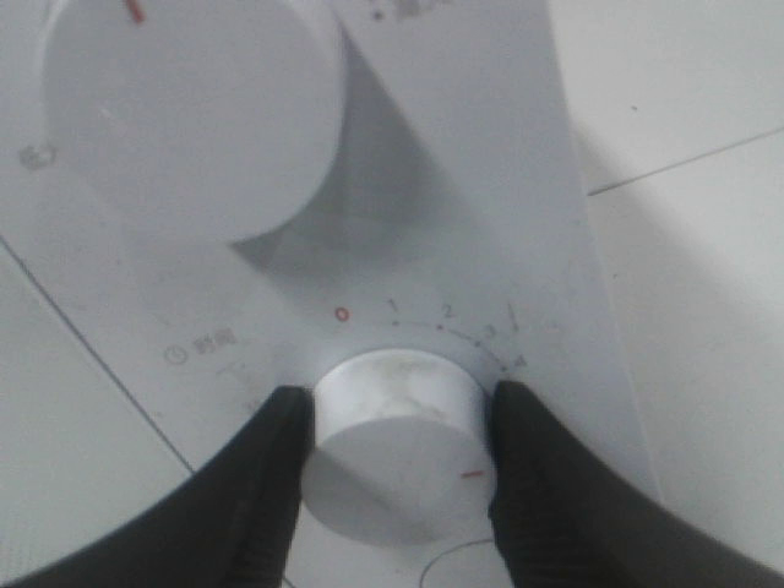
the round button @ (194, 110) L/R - Left
